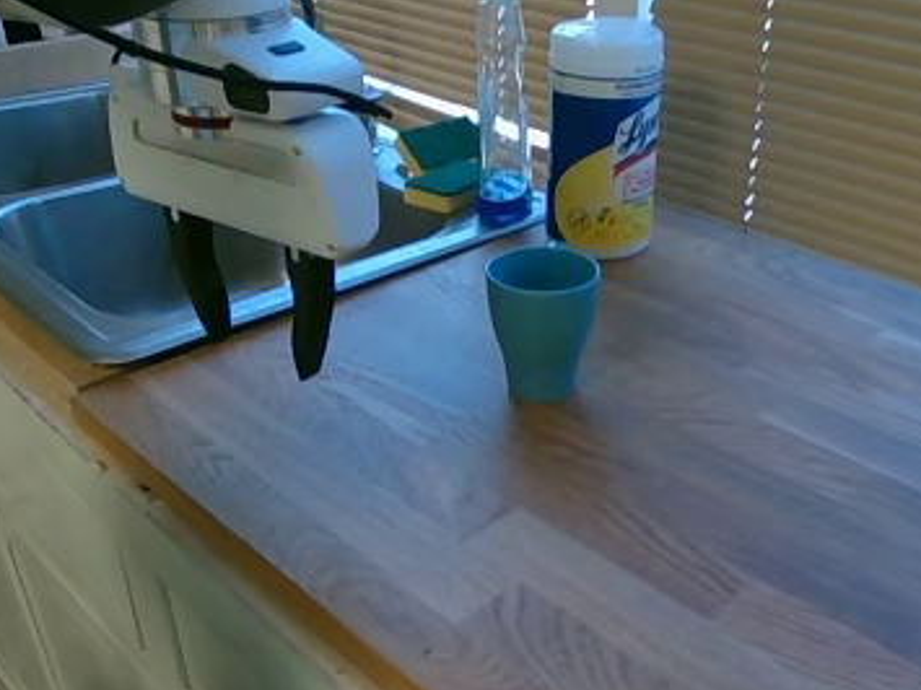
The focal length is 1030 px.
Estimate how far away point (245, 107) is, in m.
0.540
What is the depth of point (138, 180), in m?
0.649
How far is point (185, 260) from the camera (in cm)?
67.0
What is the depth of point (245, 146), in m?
0.580
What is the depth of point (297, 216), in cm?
57.6
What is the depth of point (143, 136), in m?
0.631
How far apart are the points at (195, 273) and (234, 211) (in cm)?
8.2
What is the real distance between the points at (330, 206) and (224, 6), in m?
0.113
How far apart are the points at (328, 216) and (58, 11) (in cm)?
15.9
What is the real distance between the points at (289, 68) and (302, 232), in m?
0.089
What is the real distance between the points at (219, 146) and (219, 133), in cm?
1.0
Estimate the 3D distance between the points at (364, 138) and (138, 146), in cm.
16.7
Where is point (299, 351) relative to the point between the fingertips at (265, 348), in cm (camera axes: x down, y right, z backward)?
0.4, 3.1, 4.0
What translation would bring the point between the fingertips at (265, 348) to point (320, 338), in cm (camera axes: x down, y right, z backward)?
-0.5, 4.3, 3.4
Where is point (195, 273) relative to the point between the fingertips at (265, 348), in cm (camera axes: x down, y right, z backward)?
-4.8, -4.3, 1.1
